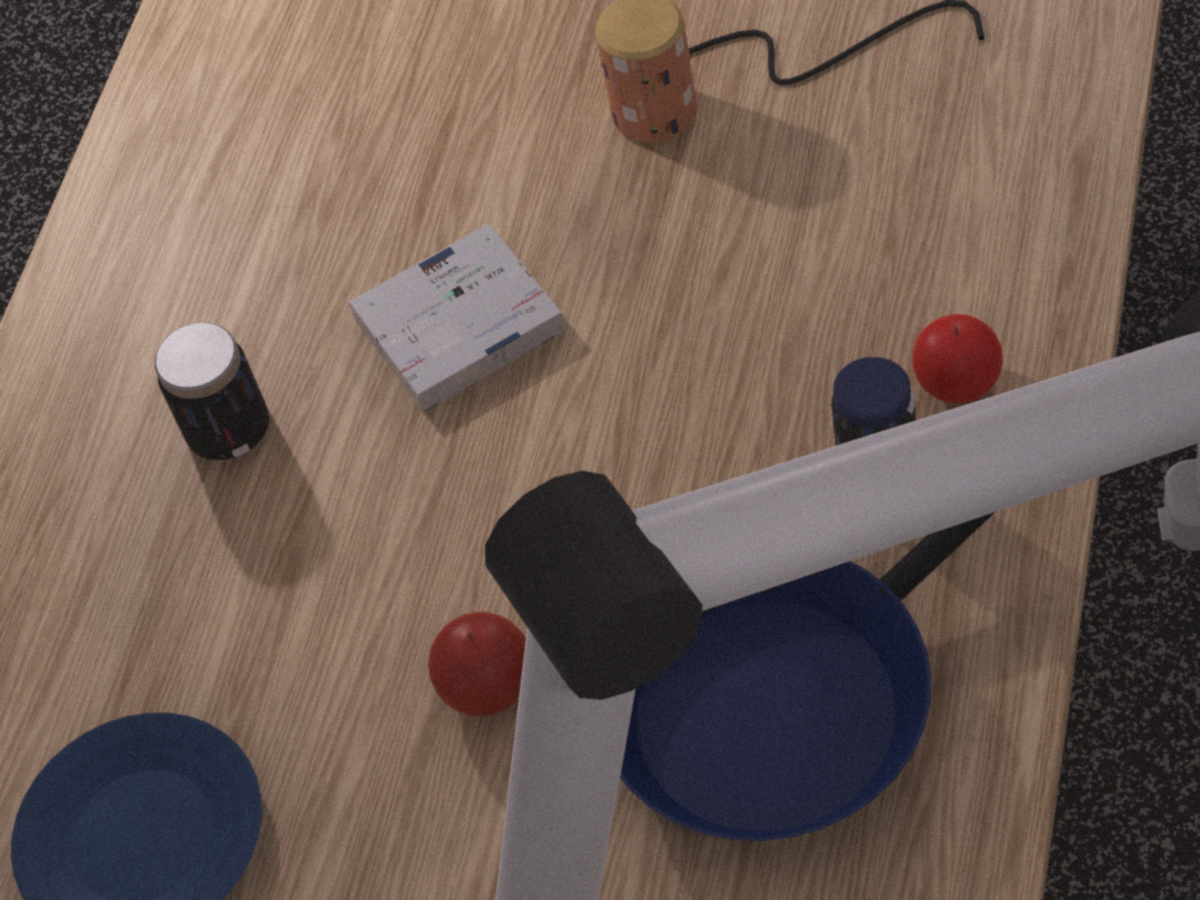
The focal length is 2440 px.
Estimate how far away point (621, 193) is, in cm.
206.1
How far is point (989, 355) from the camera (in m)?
1.848
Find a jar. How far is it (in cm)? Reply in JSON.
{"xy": [211, 391], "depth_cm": 188.6}
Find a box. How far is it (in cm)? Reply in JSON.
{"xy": [457, 317], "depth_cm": 197.7}
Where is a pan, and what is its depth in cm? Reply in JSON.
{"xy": [789, 703], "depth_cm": 175.8}
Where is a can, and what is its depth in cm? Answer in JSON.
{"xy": [647, 69], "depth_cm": 201.0}
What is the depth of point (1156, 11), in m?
2.093
